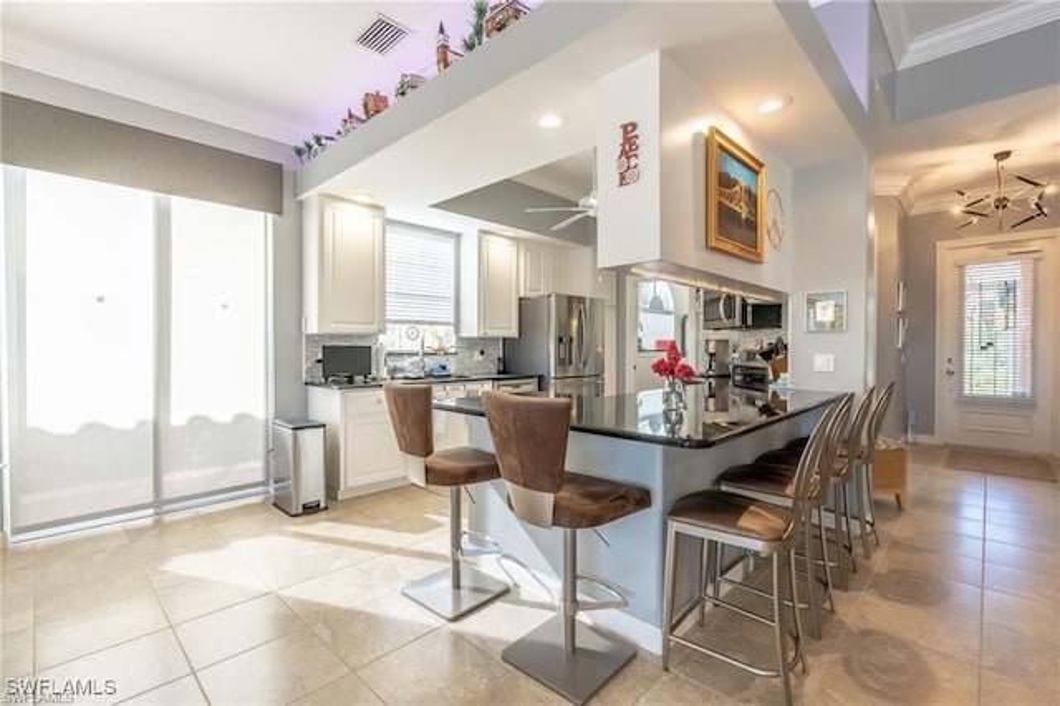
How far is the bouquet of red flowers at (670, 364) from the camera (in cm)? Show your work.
Endpoints: (668, 342), (692, 379)
Real size ≈ 23.5 cm
Size in pixels = sqrt((692 - 668)^2 + (379 - 342)^2) = 44 px
Focal length ≈ 490 px
Distance = focal length * real size / size in pixels = 490 * 23.5 / 44 = 261.7 cm
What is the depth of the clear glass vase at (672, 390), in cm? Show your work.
Endpoints: (673, 376), (672, 409)
Real size ≈ 18.2 cm
Size in pixels = sqrt((673 - 672)^2 + (409 - 376)^2) = 33 px
Distance = focal length * real size / size in pixels = 490 * 18.2 / 33 = 270.2 cm
